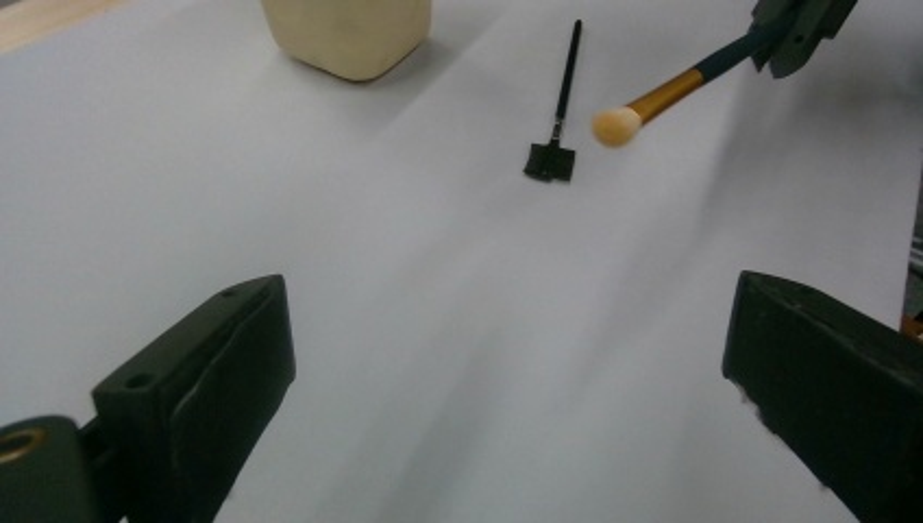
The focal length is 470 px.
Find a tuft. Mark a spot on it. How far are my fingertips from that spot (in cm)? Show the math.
Where the fingertips would meet: at (502, 293), depth ≈ 11.4 cm
Tuft: at (617, 125), depth ≈ 13.0 cm
Forward = object depth − fingertip depth = 13.0 − 11.4 = 1.6 cm
Right of the fingertips ≈ 3.3 cm
Down from the fingertips ≈ -4.5 cm
Total distance = √(forward² + right² + down²) = √(1.6² + 3.3² + (-4.5)²) = 5.8 cm
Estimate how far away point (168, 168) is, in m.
0.24
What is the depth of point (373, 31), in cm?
26.2
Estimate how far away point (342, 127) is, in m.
0.27
